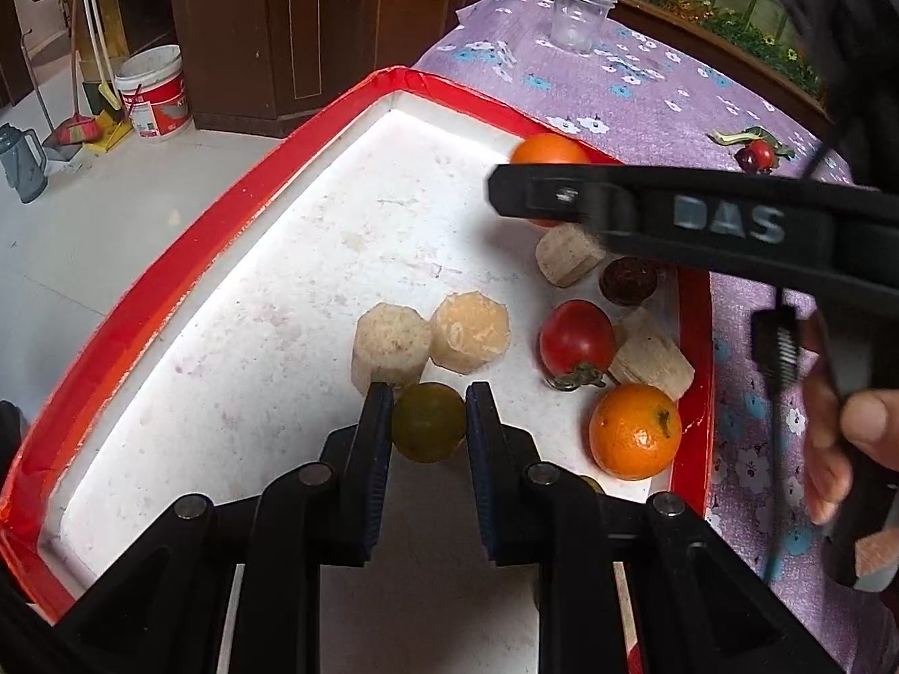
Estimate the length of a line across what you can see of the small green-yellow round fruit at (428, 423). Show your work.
Real span: about 2.5 cm
Edge pixels: (428, 381), (428, 464)
Span in pixels = 464 - 381 = 83 px
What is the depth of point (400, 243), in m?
0.182
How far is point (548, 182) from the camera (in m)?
0.119
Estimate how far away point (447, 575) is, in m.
0.108
